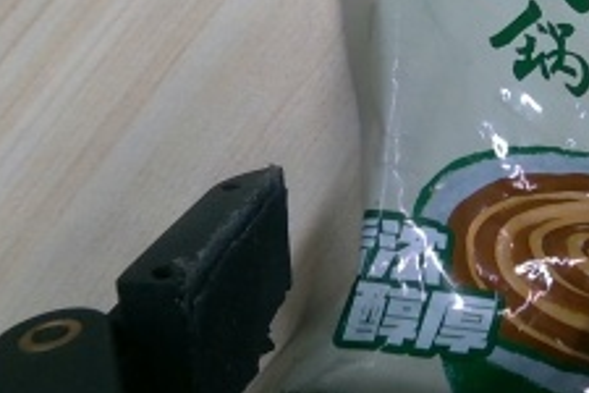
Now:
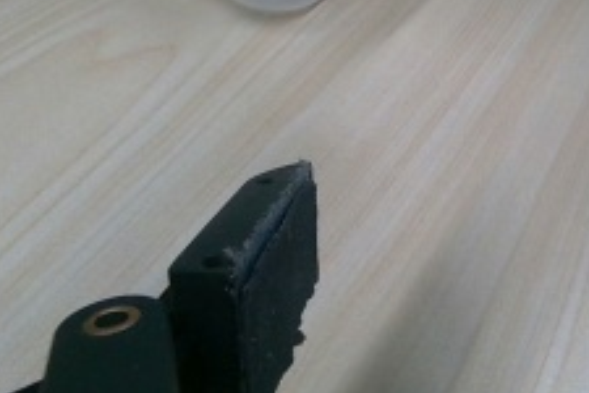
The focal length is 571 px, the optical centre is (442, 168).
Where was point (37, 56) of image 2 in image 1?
out of view
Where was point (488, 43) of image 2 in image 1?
out of view
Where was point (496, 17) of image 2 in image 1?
out of view
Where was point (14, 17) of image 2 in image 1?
out of view
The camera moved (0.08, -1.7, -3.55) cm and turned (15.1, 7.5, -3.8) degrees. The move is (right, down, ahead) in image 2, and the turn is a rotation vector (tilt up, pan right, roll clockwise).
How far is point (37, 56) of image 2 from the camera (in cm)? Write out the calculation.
In image 1: out of view, so can't triangulate
Estimated depth ≈ 17.4 cm
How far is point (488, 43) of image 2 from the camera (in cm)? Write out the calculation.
In image 1: out of view, so can't triangulate
Estimated depth ≈ 22.9 cm
